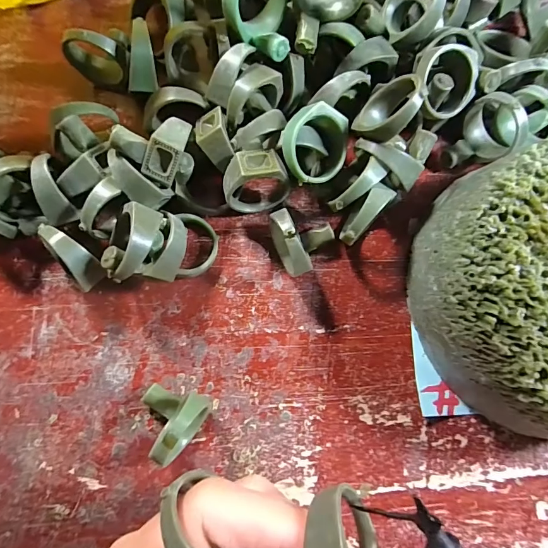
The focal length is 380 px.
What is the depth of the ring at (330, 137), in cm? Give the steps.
Opposite edges: (317, 102), (317, 184)
Physical span ≈ 3.1 cm
Apparent span = 184 - 102 = 82 px
Depth = focal length * physical span / apparent span = 380 * 3.1 / 82 = 14.4 cm
